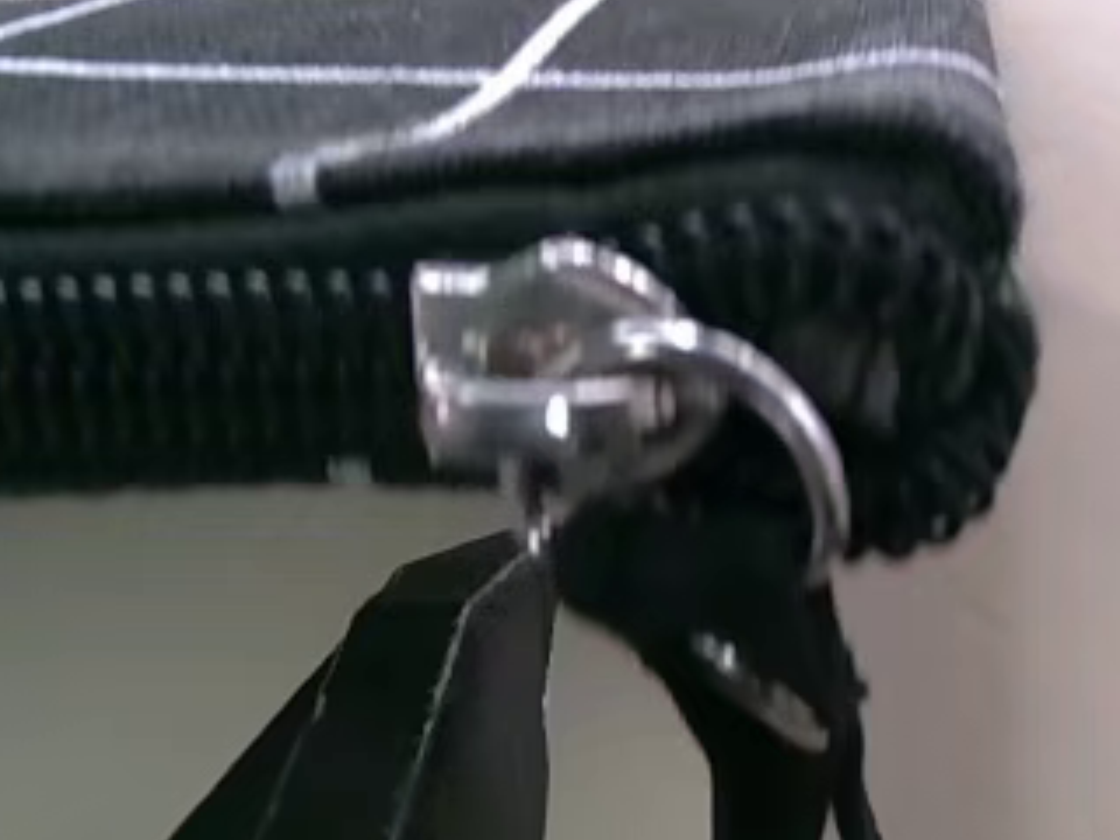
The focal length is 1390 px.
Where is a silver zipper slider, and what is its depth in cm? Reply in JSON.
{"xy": [544, 376], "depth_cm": 8.3}
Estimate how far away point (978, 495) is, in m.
0.091
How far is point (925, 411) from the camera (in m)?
0.089
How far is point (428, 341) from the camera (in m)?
0.083
